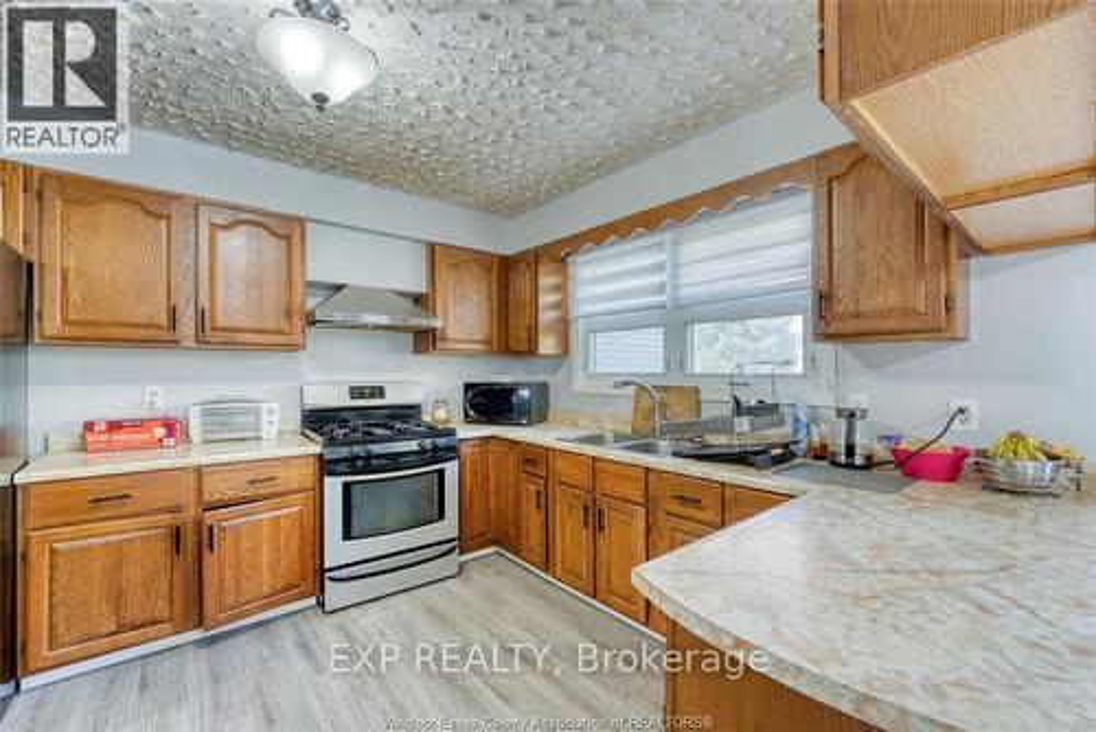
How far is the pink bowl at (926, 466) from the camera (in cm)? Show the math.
Opposite edges: (891, 454), (970, 454)
Physical size ~ 26.3 cm
Size in pixels = 970 - 891 = 79 px
Focal length ~ 480 px
Depth = focal length * physical size / size in pixels = 480 * 26.3 / 79 = 159.8 cm
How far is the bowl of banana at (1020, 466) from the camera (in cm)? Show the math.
Opposite edges: (972, 457), (1082, 472)
Physical size ~ 32.1 cm
Size in pixels = sqrt((1082 - 972)**2 + (472 - 457)**2) = 111 px
Depth = focal length * physical size / size in pixels = 480 * 32.1 / 111 = 138.8 cm
